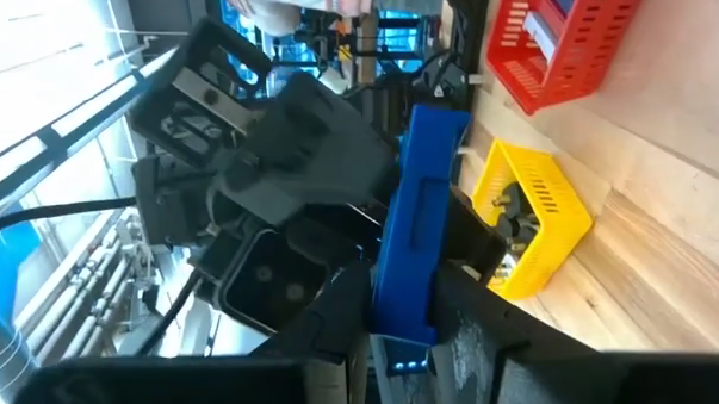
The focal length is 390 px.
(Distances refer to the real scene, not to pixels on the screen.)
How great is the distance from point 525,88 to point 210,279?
0.947 feet

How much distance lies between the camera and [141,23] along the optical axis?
3.716 metres

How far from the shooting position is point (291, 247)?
0.189 metres

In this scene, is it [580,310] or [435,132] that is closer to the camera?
[435,132]

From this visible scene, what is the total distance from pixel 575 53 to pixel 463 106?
0.911 feet

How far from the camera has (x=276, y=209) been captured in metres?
0.152

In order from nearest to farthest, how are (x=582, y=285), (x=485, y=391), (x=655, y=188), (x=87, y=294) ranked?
(x=485, y=391) < (x=655, y=188) < (x=582, y=285) < (x=87, y=294)

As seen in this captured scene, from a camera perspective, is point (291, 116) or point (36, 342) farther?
point (36, 342)

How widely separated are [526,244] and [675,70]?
178mm

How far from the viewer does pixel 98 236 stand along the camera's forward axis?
11.497ft

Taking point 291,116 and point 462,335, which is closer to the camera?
point 462,335

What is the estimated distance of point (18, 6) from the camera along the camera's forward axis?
9.507ft

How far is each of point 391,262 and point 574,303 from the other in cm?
33.5

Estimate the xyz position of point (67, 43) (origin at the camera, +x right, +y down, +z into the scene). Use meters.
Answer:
(-2.456, -1.333, 3.245)

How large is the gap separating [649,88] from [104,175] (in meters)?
4.230

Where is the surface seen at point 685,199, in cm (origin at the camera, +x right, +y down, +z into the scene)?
(20.6, -0.1, 24.0)

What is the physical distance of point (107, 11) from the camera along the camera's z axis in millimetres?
3617

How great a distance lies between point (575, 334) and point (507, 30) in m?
0.292

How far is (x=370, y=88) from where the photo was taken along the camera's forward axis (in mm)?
535

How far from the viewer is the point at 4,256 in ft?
6.838

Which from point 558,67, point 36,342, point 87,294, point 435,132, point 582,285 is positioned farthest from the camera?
point 87,294

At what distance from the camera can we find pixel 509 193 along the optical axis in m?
0.380

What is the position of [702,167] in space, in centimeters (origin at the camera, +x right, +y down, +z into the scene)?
(20.7, -2.1, 22.8)
